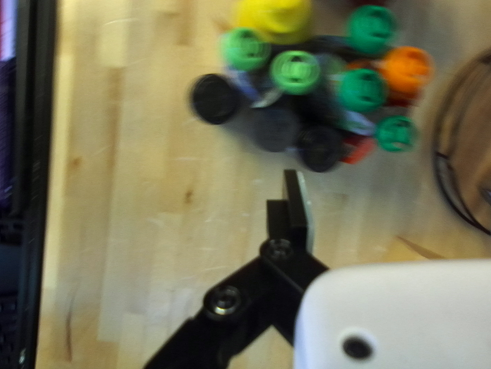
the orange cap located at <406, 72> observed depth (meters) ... 0.268
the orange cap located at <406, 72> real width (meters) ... 0.036
